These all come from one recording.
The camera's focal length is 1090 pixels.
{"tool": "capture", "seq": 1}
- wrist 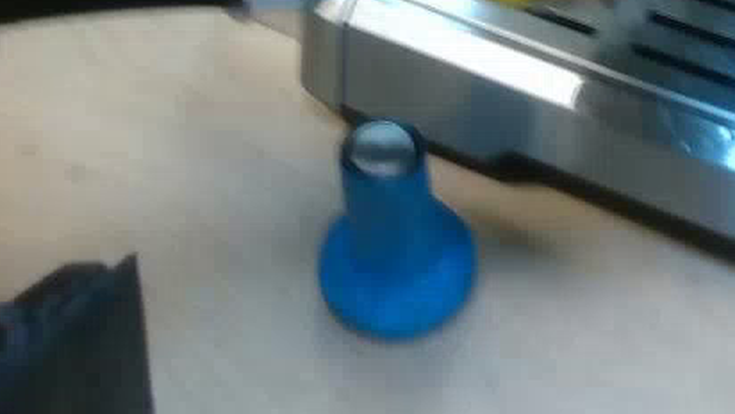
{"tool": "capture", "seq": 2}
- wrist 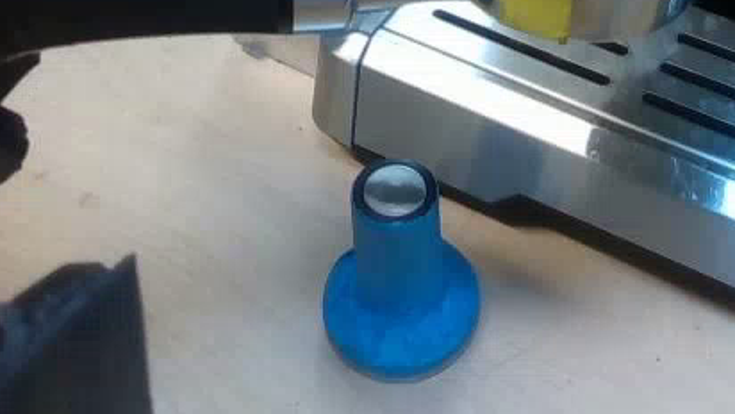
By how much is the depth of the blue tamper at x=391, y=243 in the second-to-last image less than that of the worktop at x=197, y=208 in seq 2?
6.5 centimetres

